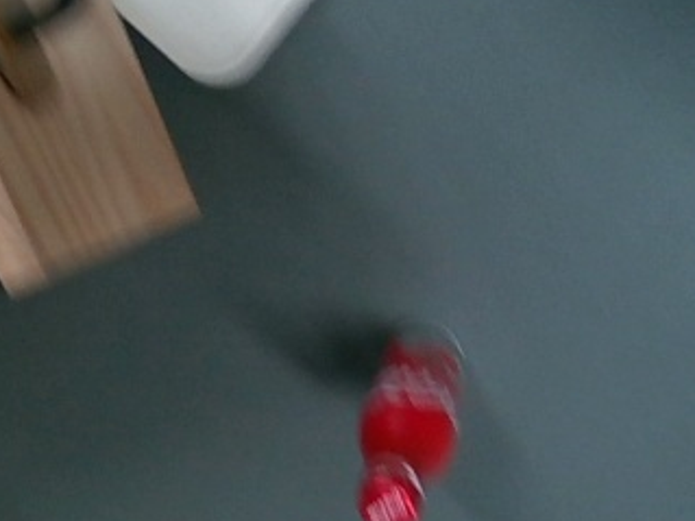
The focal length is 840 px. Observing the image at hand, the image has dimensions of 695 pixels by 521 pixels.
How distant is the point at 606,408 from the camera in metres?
0.545

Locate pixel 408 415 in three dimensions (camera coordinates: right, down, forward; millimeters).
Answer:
(31, 80, 433)

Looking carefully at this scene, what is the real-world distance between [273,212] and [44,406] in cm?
23.9

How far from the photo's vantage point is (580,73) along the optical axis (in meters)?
0.499

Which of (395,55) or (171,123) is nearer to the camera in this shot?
(395,55)

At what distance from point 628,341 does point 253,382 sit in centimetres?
25.0

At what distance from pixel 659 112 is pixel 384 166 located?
0.537 ft

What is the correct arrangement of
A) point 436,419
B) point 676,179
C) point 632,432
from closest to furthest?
point 436,419
point 676,179
point 632,432

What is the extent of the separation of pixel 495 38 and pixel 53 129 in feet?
0.991

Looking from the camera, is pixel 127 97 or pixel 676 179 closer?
pixel 127 97

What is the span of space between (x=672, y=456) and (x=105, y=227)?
16.15 inches

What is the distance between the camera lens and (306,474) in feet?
1.952

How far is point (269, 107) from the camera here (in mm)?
536

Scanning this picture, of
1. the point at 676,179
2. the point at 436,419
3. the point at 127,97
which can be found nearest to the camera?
the point at 127,97

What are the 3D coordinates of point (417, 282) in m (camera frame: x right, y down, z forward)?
(0.044, 0.014, 0.547)

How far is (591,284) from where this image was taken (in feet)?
1.730

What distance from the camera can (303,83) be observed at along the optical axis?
1.733 feet

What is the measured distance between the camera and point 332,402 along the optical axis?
578 mm

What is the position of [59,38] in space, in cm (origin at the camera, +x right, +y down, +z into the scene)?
(-10.4, -8.0, 30.0)

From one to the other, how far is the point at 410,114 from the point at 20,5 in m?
0.286

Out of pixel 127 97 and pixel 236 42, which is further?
pixel 236 42

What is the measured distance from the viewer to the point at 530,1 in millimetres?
494

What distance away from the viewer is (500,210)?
1.726ft
